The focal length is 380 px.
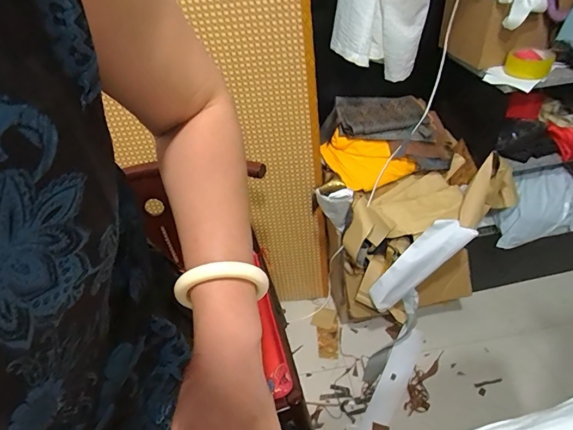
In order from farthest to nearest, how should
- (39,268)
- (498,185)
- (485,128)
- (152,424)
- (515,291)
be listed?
1. (515,291)
2. (485,128)
3. (498,185)
4. (152,424)
5. (39,268)

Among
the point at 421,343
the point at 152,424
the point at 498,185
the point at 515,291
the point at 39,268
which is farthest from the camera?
the point at 515,291

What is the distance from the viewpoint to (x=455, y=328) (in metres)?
1.391

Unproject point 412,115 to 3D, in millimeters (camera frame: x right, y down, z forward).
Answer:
(385, -305, 1173)

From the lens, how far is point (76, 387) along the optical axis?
8.90 inches

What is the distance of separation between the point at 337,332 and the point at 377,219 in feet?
1.823

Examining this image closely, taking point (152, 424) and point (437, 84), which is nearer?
point (152, 424)

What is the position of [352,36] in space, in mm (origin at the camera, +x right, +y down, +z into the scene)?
(163, -443, 953)

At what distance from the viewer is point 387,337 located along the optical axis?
1397mm

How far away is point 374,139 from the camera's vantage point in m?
1.142

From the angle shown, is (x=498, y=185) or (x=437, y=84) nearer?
(x=498, y=185)

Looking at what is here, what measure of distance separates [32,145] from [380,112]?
3.753 feet

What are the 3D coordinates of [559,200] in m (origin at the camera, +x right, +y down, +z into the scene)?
(0.839, -0.046, 1.180)

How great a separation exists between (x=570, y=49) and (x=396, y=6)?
1.449 ft

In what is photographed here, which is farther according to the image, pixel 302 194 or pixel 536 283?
pixel 536 283

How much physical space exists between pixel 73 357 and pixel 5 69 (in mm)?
151

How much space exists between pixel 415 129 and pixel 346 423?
917mm

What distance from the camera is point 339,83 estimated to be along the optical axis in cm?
116.6

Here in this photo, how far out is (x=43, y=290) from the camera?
0.585ft

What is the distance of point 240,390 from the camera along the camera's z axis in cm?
29.7

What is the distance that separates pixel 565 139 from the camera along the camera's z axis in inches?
43.99

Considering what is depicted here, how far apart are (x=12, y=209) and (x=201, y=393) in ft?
0.633

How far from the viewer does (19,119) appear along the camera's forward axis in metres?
0.158
